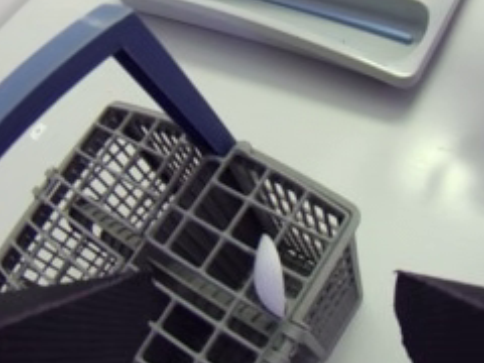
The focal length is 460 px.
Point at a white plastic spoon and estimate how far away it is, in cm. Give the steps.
Pixel: (269, 267)
Endpoints: (263, 234), (271, 313)
Apparent size = sqrt((271 - 263)**2 + (313 - 234)**2) = 79 px
Actual size ~ 2.7 cm
Depth = focal length * actual size / apparent size = 460 * 2.7 / 79 = 15.7 cm
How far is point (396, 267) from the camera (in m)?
0.274
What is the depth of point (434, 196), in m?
0.292
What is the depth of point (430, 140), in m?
0.314
